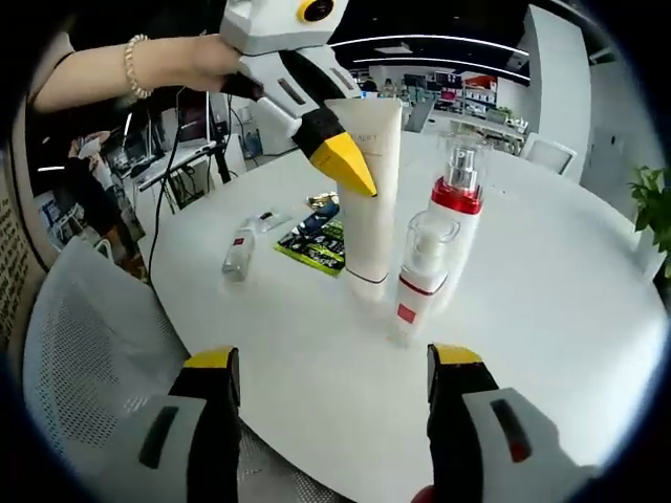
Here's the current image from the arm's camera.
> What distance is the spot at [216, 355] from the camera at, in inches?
3.5 inches.
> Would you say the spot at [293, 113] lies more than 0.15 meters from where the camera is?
No.
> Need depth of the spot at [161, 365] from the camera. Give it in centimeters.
14.7 centimeters.
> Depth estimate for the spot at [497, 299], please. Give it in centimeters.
19.7 centimeters.
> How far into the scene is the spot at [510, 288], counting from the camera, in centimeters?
20.3 centimeters.
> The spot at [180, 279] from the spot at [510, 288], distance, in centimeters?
45.8 centimeters.
